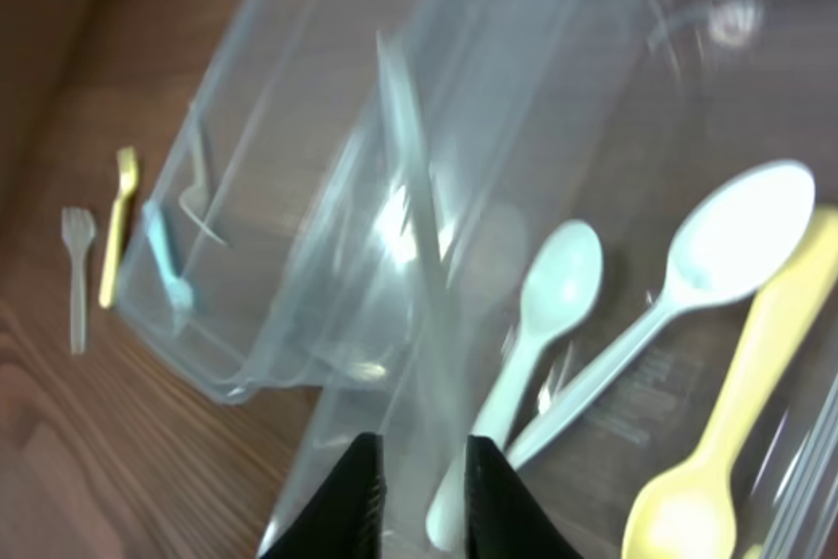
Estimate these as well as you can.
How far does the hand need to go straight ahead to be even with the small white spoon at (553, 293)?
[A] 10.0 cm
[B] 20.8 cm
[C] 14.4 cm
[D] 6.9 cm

C

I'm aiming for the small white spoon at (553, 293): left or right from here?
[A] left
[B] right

B

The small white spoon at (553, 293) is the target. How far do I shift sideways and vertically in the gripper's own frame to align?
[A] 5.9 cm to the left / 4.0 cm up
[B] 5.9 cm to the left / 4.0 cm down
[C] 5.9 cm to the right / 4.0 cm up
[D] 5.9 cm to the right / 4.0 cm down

D

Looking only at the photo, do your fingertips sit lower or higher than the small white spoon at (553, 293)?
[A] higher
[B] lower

B

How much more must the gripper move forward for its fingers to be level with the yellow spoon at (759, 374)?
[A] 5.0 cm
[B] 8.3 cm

B

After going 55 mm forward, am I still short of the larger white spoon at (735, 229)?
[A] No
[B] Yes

B

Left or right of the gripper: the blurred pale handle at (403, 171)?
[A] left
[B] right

A

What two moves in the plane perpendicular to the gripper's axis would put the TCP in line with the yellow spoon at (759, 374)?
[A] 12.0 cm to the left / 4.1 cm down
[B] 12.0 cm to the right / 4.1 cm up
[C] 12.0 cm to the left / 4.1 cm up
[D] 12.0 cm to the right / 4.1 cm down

D

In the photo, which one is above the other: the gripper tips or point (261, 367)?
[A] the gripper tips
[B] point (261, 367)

B

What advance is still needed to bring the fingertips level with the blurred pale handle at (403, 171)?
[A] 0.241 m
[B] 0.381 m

A

